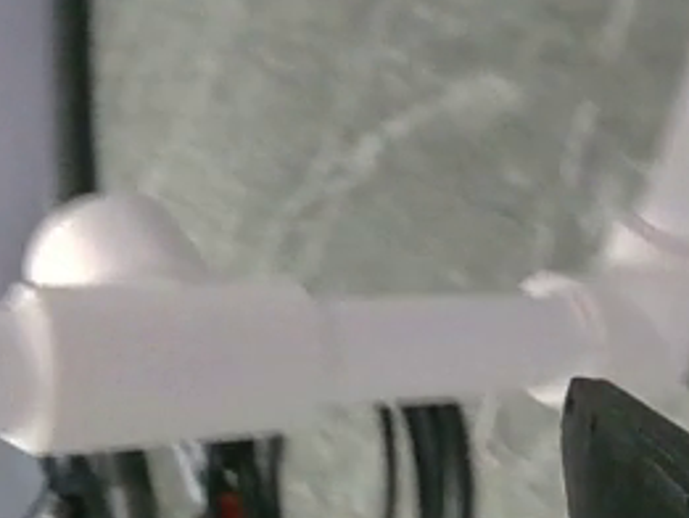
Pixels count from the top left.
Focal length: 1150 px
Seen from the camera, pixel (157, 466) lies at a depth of 63.1 cm.
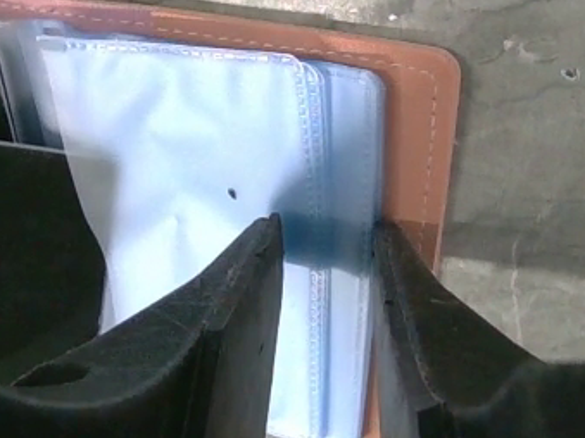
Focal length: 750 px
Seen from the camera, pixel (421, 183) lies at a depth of 14.3 cm.
